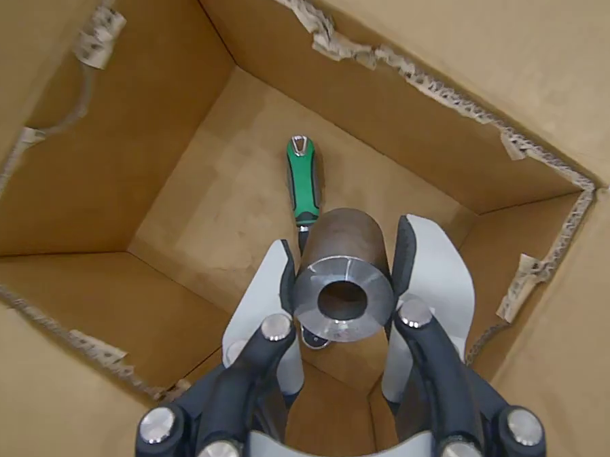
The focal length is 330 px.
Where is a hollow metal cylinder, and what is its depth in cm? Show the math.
Pixel: (342, 291)
Edge pixels: (298, 275), (388, 275)
Span in pixels = 388 - 298 = 90 px
Physical span ~ 3.0 cm
Depth = focal length * physical span / span in pixels = 330 * 3.0 / 90 = 11.0 cm
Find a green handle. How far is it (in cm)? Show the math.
Pixel: (300, 149)
Edge pixels: (299, 135), (306, 225)
Span in pixels = sqrt((306 - 299)**2 + (225 - 135)**2) = 90 px
Physical span ~ 8.8 cm
Depth = focal length * physical span / span in pixels = 330 * 8.8 / 90 = 32.3 cm
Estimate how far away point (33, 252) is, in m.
0.229
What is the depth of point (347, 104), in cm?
26.8
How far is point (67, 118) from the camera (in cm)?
20.1
